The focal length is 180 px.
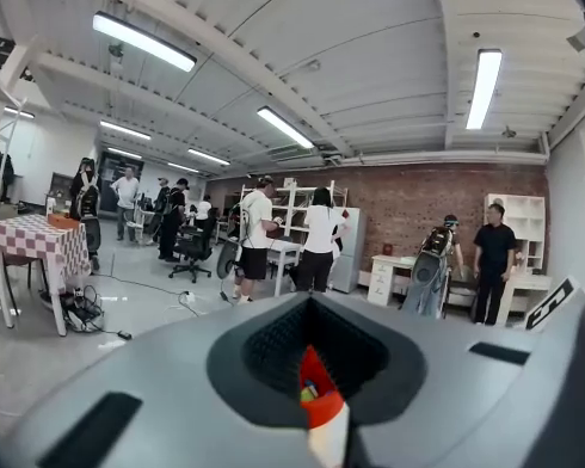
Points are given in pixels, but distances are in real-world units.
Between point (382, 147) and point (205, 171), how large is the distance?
206.89 inches

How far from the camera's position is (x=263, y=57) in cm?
140.0

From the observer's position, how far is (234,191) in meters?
5.468

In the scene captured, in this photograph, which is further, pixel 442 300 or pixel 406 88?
pixel 442 300

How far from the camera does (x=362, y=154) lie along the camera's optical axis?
296.5 cm

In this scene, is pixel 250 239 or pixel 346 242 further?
pixel 346 242

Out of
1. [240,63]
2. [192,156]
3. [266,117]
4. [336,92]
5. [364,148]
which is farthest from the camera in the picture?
[192,156]

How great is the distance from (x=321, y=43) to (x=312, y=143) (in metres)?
1.652

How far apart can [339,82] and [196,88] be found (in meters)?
2.061

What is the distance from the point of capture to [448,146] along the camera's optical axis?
2.081 m

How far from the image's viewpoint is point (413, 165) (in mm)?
2717

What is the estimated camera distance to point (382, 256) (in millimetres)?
2957

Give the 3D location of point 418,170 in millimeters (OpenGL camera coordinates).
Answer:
(2283, 1107, -2666)

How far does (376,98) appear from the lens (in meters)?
1.744

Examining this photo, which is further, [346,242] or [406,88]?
[346,242]

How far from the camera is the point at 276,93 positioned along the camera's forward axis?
70.80 inches

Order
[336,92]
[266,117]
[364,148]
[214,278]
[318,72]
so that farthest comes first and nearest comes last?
[364,148]
[214,278]
[266,117]
[336,92]
[318,72]

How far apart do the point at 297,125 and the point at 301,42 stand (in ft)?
5.504

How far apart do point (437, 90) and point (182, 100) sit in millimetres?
3754

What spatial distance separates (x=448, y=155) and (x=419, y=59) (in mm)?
1692

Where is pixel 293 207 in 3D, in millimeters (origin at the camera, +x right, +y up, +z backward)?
(9, 563, -3752)

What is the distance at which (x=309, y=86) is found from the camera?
1.792 metres

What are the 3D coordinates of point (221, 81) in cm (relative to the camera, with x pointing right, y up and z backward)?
(-101.1, 199.4, -183.2)
